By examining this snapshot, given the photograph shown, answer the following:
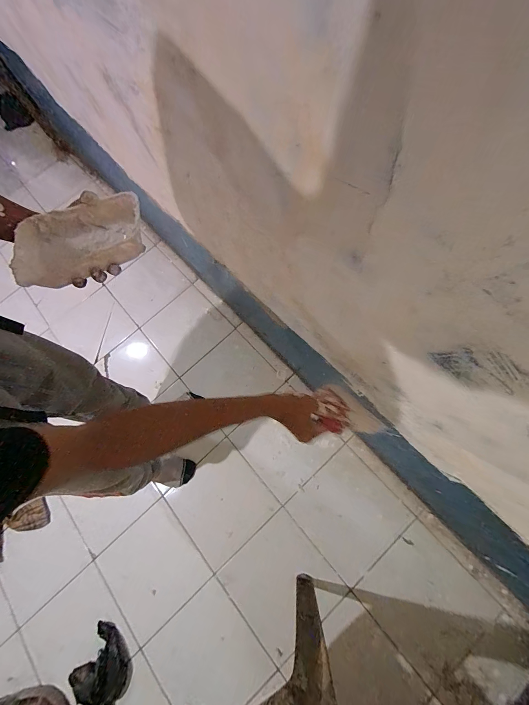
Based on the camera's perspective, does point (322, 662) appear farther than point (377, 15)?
Yes

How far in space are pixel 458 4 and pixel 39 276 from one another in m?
0.471

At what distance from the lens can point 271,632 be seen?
92.5cm

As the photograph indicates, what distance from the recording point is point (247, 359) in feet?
3.906

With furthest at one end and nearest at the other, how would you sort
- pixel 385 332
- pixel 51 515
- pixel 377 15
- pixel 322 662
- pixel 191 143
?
pixel 51 515
pixel 322 662
pixel 191 143
pixel 385 332
pixel 377 15

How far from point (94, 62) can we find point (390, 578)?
1455mm

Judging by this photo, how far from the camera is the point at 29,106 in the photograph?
1543 millimetres

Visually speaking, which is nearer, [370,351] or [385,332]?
[385,332]

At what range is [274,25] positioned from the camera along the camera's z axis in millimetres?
185

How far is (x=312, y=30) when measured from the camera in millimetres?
171

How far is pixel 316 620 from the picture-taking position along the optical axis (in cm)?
77.7

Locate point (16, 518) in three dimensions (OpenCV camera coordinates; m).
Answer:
(-0.936, 0.623, 1.104)

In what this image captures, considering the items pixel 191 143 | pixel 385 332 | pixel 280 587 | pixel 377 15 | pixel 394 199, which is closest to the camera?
pixel 377 15

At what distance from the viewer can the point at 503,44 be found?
119 mm

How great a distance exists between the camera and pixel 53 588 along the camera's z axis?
3.400 feet

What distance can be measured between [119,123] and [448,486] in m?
1.304

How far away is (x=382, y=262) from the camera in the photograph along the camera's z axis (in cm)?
26.5

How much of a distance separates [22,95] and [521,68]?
2348mm

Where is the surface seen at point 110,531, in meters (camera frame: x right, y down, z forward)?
(-0.562, 0.651, 1.078)

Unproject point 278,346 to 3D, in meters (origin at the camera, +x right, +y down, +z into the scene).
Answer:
(0.056, -0.027, 1.176)

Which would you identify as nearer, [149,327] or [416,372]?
[416,372]

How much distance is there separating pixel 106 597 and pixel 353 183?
1394 mm

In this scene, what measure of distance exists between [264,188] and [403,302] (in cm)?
20.1
